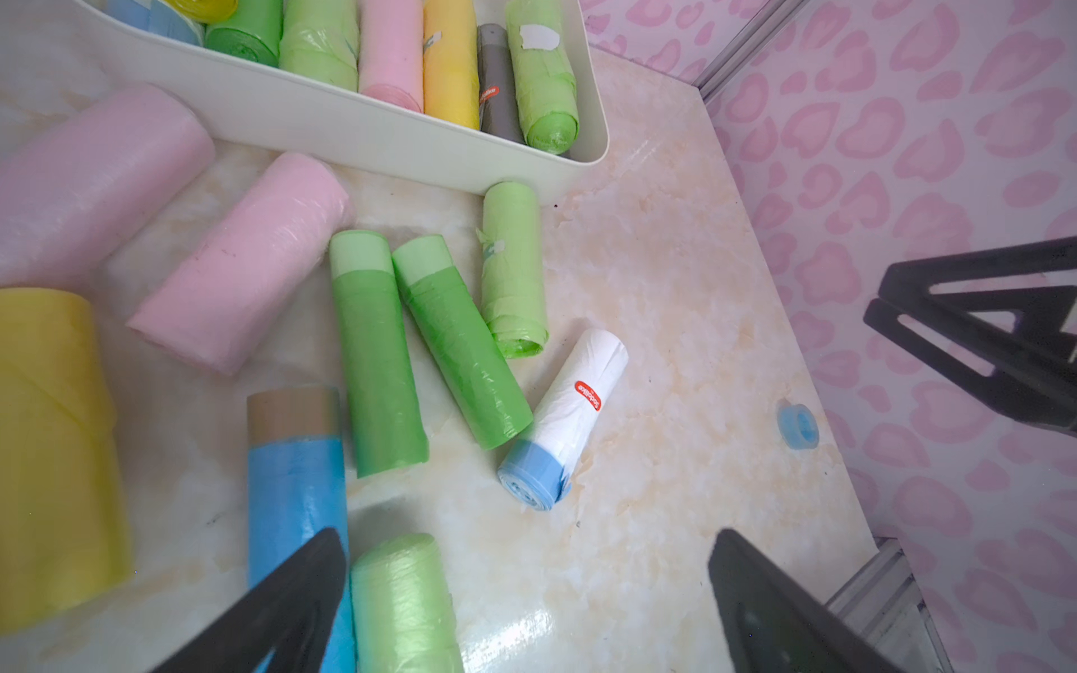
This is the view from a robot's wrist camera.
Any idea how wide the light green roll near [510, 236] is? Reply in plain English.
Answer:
The physical width of the light green roll near [510, 236] comes out to 4.7 cm.
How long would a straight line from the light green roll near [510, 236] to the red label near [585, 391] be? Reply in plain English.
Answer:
From the light green roll near [510, 236] to the red label near [585, 391] it is 12.8 cm.
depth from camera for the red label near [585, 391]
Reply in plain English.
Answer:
The red label near [585, 391] sits 29.0 cm from the camera.
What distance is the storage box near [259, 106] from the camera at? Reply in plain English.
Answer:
In this image, the depth of the storage box near [259, 106] is roughly 22.9 cm.
